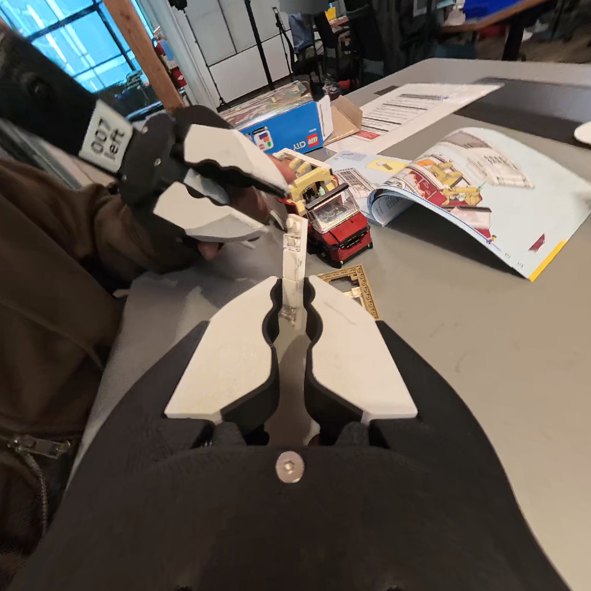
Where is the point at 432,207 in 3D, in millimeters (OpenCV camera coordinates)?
(121, -78, 219)

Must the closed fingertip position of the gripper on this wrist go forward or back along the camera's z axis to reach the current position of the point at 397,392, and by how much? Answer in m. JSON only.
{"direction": "back", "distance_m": 0.076}

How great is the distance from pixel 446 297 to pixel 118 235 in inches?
14.82

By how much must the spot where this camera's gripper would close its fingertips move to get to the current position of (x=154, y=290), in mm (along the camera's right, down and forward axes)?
(-189, 2, 190)

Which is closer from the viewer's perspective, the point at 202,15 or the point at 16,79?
the point at 16,79

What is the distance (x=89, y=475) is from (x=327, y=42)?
155.57 inches

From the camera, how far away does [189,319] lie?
0.278 m

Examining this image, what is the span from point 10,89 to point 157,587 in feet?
0.718

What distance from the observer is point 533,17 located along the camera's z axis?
160.5 cm

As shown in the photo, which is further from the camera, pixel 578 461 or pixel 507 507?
pixel 578 461

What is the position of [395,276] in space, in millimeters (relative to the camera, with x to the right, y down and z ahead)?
(94, -17, 232)

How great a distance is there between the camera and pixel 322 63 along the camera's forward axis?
3175 mm

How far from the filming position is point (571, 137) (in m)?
0.285

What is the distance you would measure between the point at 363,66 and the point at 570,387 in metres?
2.807

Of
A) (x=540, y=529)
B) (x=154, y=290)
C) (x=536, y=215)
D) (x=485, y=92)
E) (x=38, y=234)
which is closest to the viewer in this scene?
(x=540, y=529)

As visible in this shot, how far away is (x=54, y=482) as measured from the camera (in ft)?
0.627

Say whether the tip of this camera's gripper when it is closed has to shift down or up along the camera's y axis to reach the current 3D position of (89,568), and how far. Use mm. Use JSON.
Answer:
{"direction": "down", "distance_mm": 50}

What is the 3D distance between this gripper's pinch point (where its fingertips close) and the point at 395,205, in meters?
0.210

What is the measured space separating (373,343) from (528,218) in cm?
22.6

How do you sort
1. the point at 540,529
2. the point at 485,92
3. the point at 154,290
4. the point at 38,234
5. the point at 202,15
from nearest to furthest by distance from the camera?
1. the point at 540,529
2. the point at 38,234
3. the point at 154,290
4. the point at 485,92
5. the point at 202,15

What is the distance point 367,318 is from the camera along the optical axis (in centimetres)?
9.7

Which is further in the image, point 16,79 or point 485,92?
point 485,92

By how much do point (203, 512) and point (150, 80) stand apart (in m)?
3.132

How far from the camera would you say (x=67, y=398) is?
0.218m

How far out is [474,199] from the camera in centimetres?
21.8

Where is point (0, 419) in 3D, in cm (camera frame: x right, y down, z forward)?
(-20.2, 8.4, 16.9)

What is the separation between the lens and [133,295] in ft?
1.126
